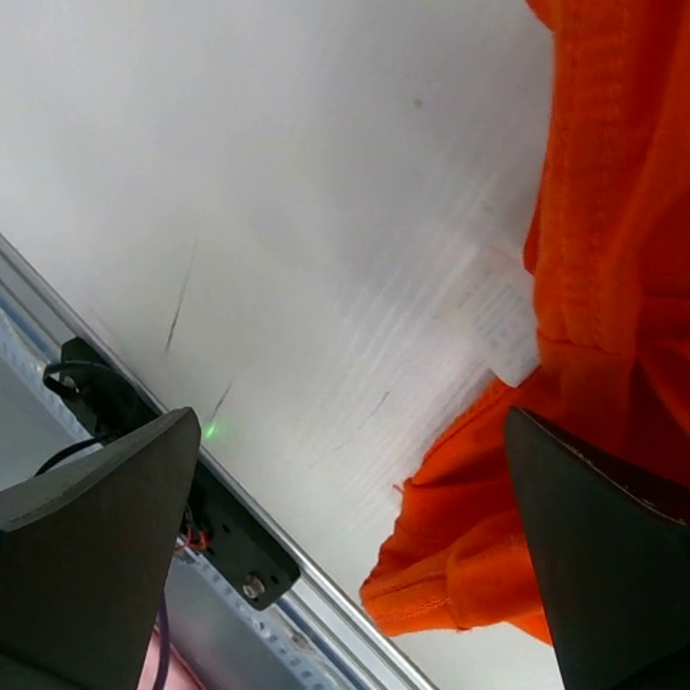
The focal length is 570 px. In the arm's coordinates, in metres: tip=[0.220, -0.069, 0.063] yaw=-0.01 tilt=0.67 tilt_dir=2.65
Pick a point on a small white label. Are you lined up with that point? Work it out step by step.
Small white label: pixel (499, 305)
Going straight down, the gripper lands at: (443, 332)
Gap right in the image ≈ 0.018 m
Gap up in the image ≈ 0.017 m
Image right, in the arm's axes = (cos(yaw), sin(yaw)) = (cos(-0.01), sin(-0.01)) = (1.000, -0.010)
Image up, in the arm's axes = (-sin(yaw), cos(yaw)) = (0.010, 1.000)
Move = gap right × image right + gap up × image up = 0.018 × (1.000, -0.010) + 0.017 × (0.010, 1.000) = (0.018, 0.017) m
Target = tip + move = (0.220, -0.069) + (0.018, 0.017) = (0.238, -0.052) m
Distance to move = √(0.018² + 0.017²) = 0.025 m
Lined up (within 0.02 m)? 0.025 ≥ 0.02, so no
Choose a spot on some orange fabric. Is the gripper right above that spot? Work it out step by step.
Orange fabric: pixel (669, 259)
Going straight down, the gripper lands at: (443, 332)
Gap right in the image ≈ 0.058 m
Gap up in the image ≈ 0.049 m
Image right, in the arm's axes = (cos(yaw), sin(yaw)) = (cos(-0.01), sin(-0.01)) = (1.000, -0.010)
Image up, in the arm's axes = (-sin(yaw), cos(yaw)) = (0.010, 1.000)
Move = gap right × image right + gap up × image up = 0.058 × (1.000, -0.010) + 0.049 × (0.010, 1.000) = (0.058, 0.048) m
Target = tip + move = (0.220, -0.069) + (0.058, 0.048) = (0.278, -0.021) m
Distance to move = √(0.058² + 0.048²) = 0.075 m
Lined up (within 0.02 m)? 0.075 ≥ 0.02, so no
